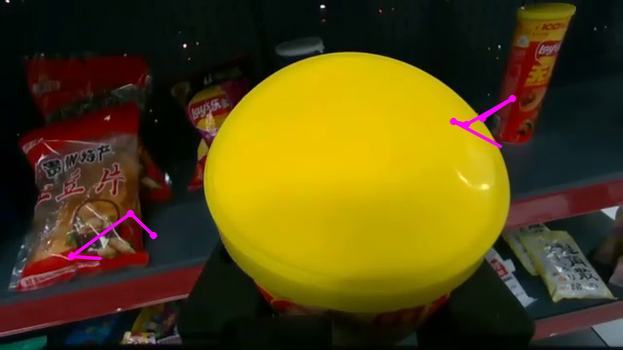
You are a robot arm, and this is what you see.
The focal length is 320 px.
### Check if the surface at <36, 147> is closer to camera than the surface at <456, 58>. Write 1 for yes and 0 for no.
1

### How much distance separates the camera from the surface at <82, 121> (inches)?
19.4

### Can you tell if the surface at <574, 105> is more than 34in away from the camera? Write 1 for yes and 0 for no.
0

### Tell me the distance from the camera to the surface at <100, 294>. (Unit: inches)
15.6

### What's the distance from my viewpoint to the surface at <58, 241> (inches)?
16.3

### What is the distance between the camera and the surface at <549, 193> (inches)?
16.7

